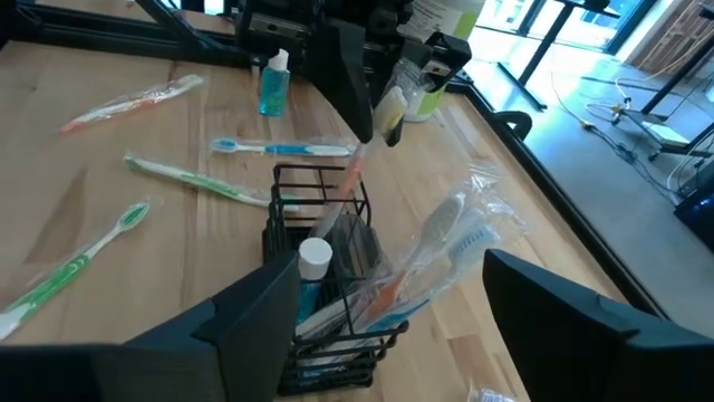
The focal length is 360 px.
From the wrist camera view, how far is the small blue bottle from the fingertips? approx. 428 mm
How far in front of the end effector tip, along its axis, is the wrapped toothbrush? approx. 155 mm
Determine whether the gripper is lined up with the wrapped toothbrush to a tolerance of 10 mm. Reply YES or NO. NO
